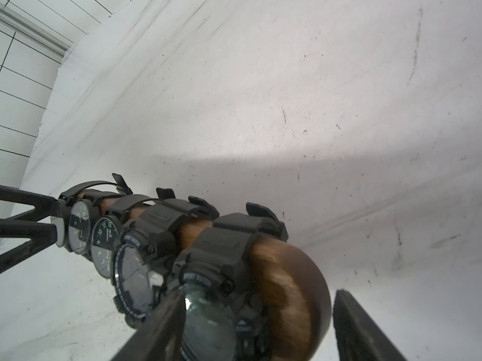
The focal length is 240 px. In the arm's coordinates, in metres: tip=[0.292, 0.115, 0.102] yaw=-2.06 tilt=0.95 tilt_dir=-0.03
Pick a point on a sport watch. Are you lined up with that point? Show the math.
Sport watch: pixel (210, 328)
Spot straight below the gripper: (260, 304)
Offset right in the image ≈ -0.019 m
Offset up in the image ≈ -0.009 m
Image right, in the arm's axes = (cos(yaw), sin(yaw)) = (cos(-2.06), sin(-2.06)) = (-0.470, -0.883)
Image up, in the arm's axes = (-sin(yaw), cos(yaw)) = (0.883, -0.470)
Move = offset right * image right + offset up * image up = -0.019 * (-0.470, -0.883) + (-0.009) * (0.883, -0.470) = (0.001, 0.021) m
New position = tip + move = (0.292, 0.115) + (0.001, 0.021) = (0.293, 0.136) m
Length of the move = sqrt(0.001^2 + 0.021^2) = 0.021 m
Lined up (within 0.02 m)? 0.021 >= 0.02, so no
